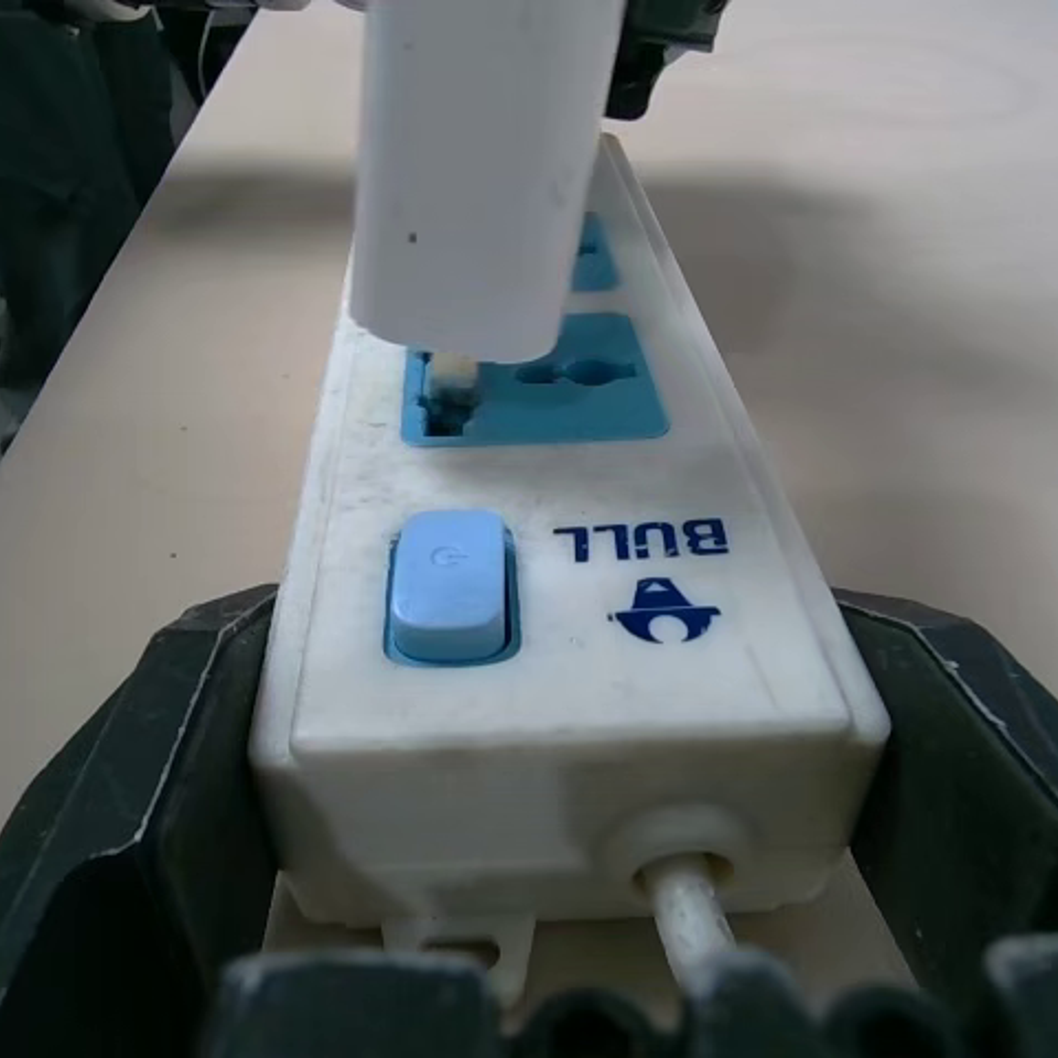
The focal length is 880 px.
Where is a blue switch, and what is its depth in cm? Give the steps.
Pixel: (448, 585)
Edges: (389, 587), (514, 587)
Size in pixels = 514 − 389 = 125 px
Real size ≈ 1.1 cm
Distance from the camera = focal length × real size ÷ size in pixels = 880 × 1.1 ÷ 125 = 7.7 cm
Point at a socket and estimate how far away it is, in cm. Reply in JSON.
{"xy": [530, 382], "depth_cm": 11.0}
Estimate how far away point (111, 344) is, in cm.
19.8
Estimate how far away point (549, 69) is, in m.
0.067
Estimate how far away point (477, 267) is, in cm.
8.0
